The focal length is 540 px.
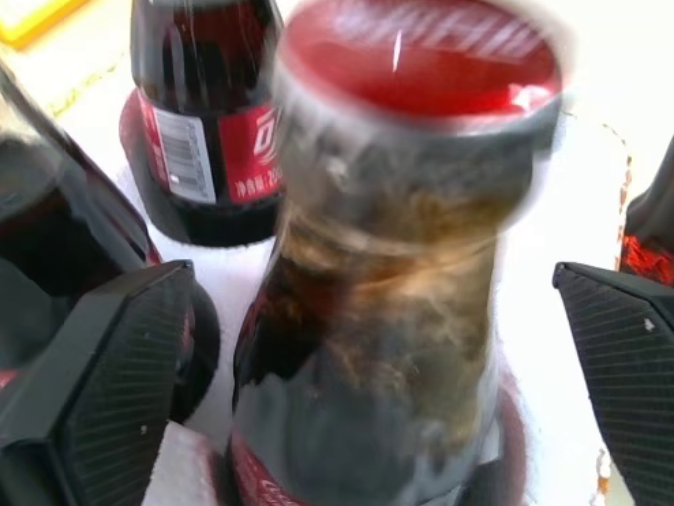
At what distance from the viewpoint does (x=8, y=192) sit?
3.58 inches

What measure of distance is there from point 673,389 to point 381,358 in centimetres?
3.8

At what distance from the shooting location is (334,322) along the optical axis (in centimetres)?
7.7

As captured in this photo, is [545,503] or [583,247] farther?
[583,247]

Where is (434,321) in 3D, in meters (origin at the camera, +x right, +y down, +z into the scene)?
(0.014, 0.010, 0.077)

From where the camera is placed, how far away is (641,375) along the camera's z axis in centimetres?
7.7

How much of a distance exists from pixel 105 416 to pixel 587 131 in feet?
0.54

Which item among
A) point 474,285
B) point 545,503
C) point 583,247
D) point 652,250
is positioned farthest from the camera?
point 652,250

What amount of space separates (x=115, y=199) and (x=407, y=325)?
0.07m

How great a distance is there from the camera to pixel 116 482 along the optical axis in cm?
6.8

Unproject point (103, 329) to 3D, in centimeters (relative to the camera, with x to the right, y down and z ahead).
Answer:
(-3.1, 1.0, 7.0)

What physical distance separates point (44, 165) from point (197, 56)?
0.207 ft

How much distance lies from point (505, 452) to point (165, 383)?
0.07 meters

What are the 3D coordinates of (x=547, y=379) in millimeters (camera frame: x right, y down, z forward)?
(48, 29, 123)

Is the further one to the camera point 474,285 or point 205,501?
point 205,501

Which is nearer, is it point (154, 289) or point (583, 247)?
point (154, 289)

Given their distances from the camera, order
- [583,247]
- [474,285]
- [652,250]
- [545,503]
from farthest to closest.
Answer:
1. [652,250]
2. [583,247]
3. [545,503]
4. [474,285]

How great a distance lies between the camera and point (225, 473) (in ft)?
0.38

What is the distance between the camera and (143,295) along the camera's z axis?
8.2cm

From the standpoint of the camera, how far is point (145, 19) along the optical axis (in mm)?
142

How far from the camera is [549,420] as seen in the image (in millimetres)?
118

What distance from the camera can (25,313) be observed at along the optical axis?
0.10 meters
